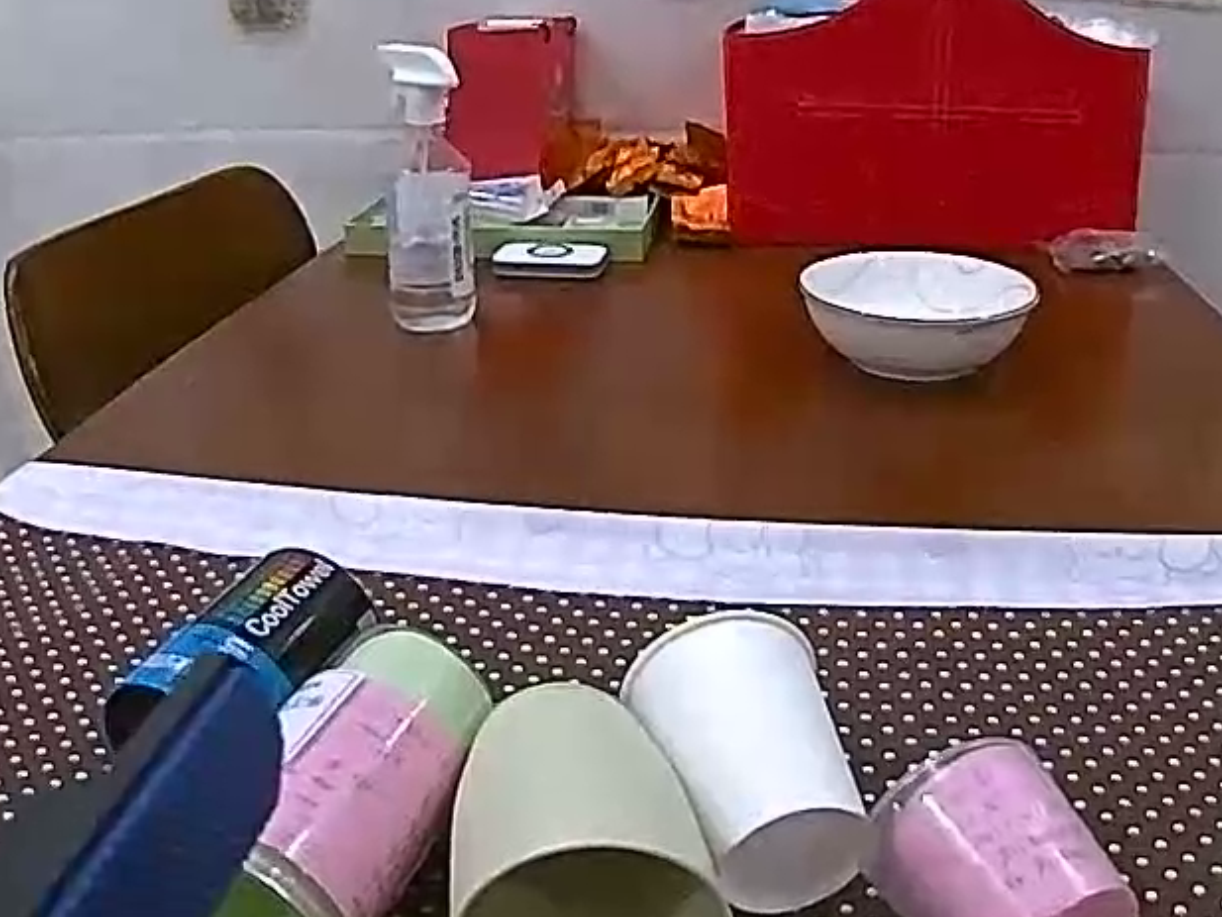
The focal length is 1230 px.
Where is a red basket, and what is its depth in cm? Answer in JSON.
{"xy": [925, 119], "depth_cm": 114.8}
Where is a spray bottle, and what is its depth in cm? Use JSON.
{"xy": [430, 181], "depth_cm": 89.8}
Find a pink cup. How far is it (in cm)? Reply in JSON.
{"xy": [1003, 880], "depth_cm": 31.4}
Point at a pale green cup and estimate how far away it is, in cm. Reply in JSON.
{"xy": [585, 906], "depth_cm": 34.2}
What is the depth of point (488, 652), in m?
0.508
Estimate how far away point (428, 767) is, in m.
0.361
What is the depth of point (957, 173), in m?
1.162
